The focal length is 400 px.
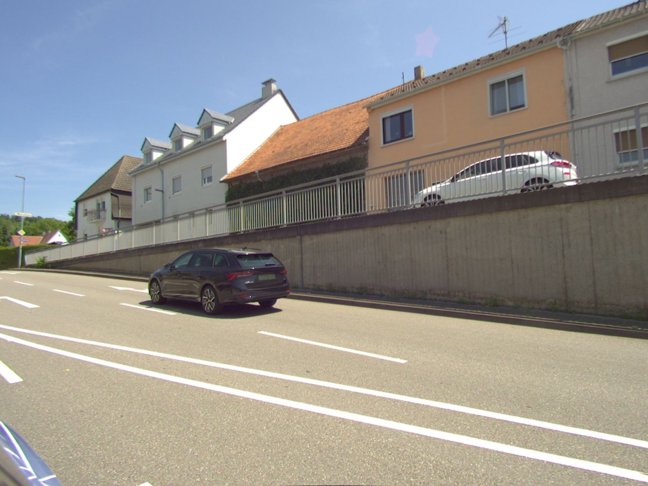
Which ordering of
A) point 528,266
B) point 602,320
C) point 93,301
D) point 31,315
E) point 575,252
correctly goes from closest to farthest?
point 602,320 < point 575,252 < point 528,266 < point 31,315 < point 93,301

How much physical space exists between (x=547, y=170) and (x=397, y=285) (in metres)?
4.39

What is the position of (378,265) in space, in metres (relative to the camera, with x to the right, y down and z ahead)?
(1.50, 0.61, 10.98)

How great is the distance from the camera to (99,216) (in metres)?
39.9

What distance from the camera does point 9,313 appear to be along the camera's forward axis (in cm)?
975

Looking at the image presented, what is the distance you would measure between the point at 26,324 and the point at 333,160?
51.9ft

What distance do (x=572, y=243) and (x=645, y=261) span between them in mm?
1189

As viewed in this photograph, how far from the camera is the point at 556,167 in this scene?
359 inches

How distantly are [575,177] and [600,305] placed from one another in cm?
314

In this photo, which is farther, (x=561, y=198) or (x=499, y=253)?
(x=499, y=253)

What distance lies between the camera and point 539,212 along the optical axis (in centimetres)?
825

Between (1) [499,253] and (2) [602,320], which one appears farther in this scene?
(1) [499,253]

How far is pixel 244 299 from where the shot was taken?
8279 millimetres

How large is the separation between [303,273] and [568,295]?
530cm

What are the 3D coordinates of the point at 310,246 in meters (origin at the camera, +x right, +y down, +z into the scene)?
(-0.43, 0.11, 12.76)

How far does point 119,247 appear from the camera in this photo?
76.0 ft

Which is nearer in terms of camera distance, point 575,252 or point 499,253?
point 575,252

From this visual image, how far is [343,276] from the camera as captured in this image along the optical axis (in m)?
11.8

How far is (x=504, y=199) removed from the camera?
8.66m

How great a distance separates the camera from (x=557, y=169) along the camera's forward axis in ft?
29.8

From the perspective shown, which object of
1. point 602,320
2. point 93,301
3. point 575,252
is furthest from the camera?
point 93,301

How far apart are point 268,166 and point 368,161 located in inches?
276

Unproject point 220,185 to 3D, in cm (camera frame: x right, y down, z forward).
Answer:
(-702, -381, 2765)
